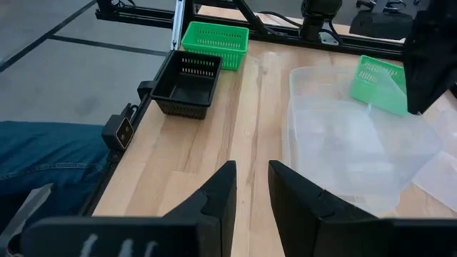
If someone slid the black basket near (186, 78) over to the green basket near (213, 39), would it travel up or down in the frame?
up
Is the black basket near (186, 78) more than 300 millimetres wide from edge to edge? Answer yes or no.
No
